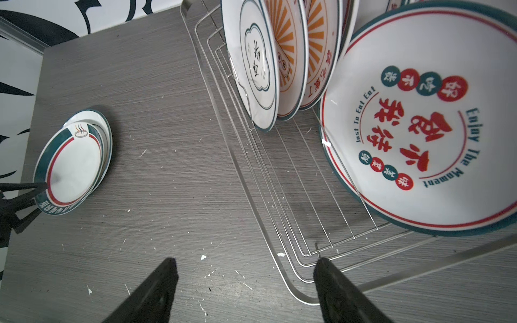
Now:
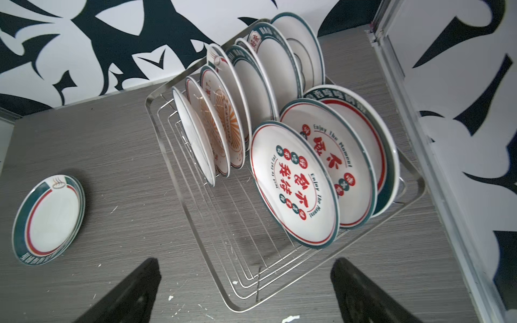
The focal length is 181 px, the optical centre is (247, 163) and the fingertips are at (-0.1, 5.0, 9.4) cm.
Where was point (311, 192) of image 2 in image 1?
[449, 145]
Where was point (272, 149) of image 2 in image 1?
[372, 77]
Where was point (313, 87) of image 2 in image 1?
out of view
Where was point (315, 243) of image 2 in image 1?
[433, 226]
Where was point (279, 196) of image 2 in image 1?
[360, 155]
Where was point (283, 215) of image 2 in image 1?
[359, 181]
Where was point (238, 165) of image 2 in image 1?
[306, 103]
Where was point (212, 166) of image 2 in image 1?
[276, 101]
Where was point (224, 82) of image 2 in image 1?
out of view
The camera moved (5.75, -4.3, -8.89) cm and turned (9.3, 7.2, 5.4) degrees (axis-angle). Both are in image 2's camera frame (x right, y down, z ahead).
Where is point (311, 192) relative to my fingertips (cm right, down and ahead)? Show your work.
In image 1: (449, 145)
Lens distortion: small
Without the rotation = (449, 145) rotated by (-9.3, -7.2, -5.4) degrees = (402, 159)
Disparity in x = 402 - 311 = 91 px
Pixels from centre = 402 - 247 = 155 px
Depth = (focal length * move right - pixels from centre * move ahead) / disparity = (181 * 5.75 - 155 * (-8.89)) / 91 = (1040.75 - (-1377.95)) / 91 = 2418.7 / 91 = 26.6 cm
Right of the camera ≈ 9.5 cm
Down from the camera ≈ 4.0 cm
Offset = (right, down, depth) - fingertips = (9.5, 4.0, 26.6) - (-0.1, 5.0, 9.4) = (9.6, -1.0, 17.2) cm
If I closed now, would that point be between the fingertips? no
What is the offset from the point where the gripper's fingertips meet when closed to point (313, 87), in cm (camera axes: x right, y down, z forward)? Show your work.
In image 1: out of view, so can't triangulate
Depth by eye ≈ 26.3 cm
Right of the camera ≈ 9.7 cm
Down from the camera ≈ -10.3 cm
Offset = (right, down, depth) - fingertips = (9.7, -10.3, 26.3) - (-0.1, 5.0, 9.4) = (9.8, -15.3, 16.9) cm
If I closed now, would that point be between the fingertips? no
